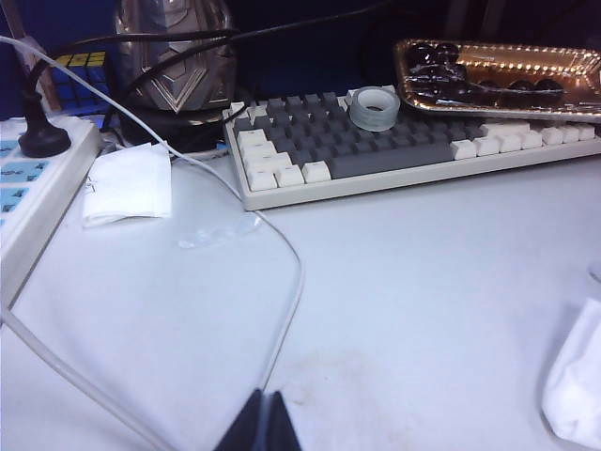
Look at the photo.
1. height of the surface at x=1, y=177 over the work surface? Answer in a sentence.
It's 3.4 cm up.
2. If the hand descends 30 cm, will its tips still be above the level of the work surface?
no
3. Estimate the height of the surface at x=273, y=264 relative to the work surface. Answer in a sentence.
It's 0.0 cm up.
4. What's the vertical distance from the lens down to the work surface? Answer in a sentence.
It's 21.1 cm up.
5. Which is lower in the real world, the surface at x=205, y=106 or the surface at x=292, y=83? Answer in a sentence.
The surface at x=292, y=83 is lower.
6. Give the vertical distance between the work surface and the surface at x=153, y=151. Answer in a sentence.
It's 1.5 cm up.
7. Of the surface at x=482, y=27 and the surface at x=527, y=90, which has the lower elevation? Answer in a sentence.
It's the surface at x=527, y=90.
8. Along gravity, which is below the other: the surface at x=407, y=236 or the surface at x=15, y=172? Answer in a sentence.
The surface at x=407, y=236 is lower.
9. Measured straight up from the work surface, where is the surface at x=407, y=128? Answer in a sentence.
Its height is 4.2 cm.
